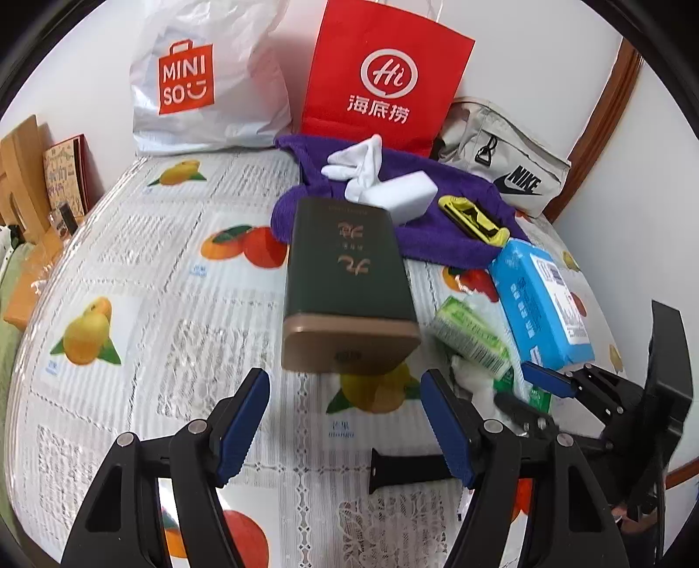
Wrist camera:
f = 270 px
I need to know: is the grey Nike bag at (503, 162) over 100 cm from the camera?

No.

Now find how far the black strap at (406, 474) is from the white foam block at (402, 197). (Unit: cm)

23.4 cm.

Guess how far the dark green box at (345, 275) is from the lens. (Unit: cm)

16.0 cm.

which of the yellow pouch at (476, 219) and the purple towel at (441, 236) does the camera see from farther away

The yellow pouch.

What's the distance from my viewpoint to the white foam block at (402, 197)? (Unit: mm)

237 mm.

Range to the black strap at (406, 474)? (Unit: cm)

15.6 cm.

